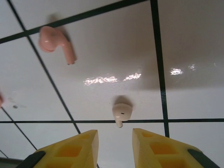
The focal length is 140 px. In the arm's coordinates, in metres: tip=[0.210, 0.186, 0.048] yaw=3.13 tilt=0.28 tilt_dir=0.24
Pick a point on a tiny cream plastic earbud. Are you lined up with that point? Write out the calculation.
Tiny cream plastic earbud: at (122, 112)
Spot straight below the gripper: (124, 105)
Gap right in the picture ≈ -0.001 m
Gap up in the picture ≈ -0.005 m
Picture right, in the arm's axes = (cos(yaw), sin(yaw)) = (cos(3.13), sin(3.13)) = (-1.000, 0.012)
Picture up, in the arm's axes = (-sin(yaw), cos(yaw)) = (-0.012, -1.000)
Move = gap right · picture right + gap up · picture up = -0.001 · (-1.000, 0.012) + (-0.005) · (-0.012, -1.000) = (0.001, 0.005) m
Goal = tip + move = (0.210, 0.186) + (0.001, 0.005) = (0.211, 0.191) m
Distance to move = √(0.001² + 0.005²) = 0.005 m
Lined up (within 0.02 m)? 0.005 < 0.02, so yes
